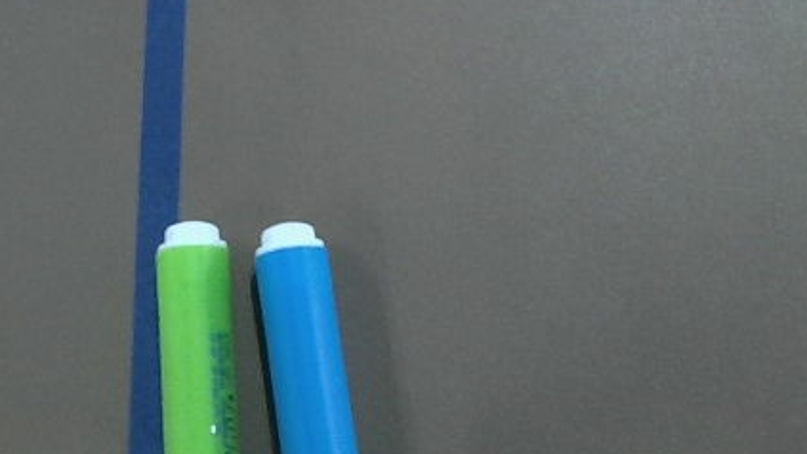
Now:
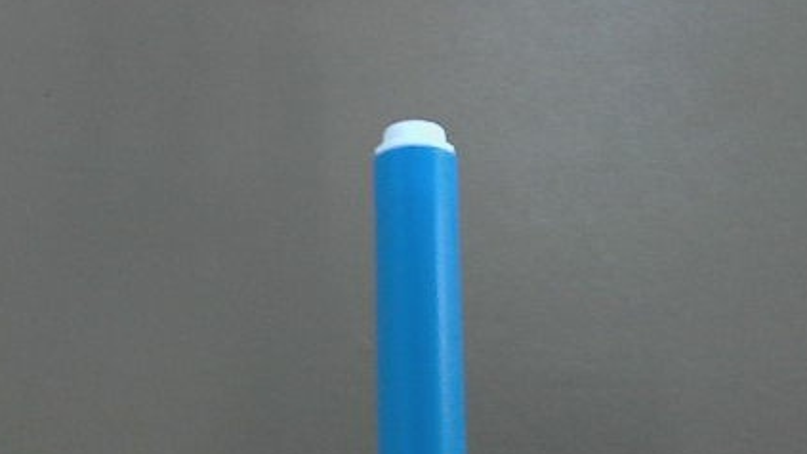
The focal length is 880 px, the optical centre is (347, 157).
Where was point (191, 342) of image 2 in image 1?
out of view
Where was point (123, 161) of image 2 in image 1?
[628, 82]
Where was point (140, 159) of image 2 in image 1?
[658, 78]
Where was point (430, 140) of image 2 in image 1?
out of view
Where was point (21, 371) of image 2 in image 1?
[528, 449]
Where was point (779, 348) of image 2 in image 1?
out of view
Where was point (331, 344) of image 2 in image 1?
out of view
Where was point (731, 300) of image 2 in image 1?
out of view
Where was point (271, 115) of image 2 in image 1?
out of view
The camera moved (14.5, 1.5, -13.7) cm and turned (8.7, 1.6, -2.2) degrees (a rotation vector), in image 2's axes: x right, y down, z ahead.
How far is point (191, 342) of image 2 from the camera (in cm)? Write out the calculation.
In image 1: out of view, so can't triangulate
Depth by eye ≈ 31.0 cm
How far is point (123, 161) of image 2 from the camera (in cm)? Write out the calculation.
In image 1: (628, 82)
Lens distortion: small
With the camera's turn undone = (628, 82) rotated by (-8.7, -1.6, 2.2) degrees = (601, 226)
Shift in x = 601 - 123 = 478 px
Pixels from centre = 601 - 347 = 254 px
Depth = (focal length * move right - pixels from centre * move ahead) / shift = (880 * 14.5 - 254 * (-13.7)) / 478 = (12760 - (-3479.8)) / 478 = 16239.8 / 478 = 34.0 cm
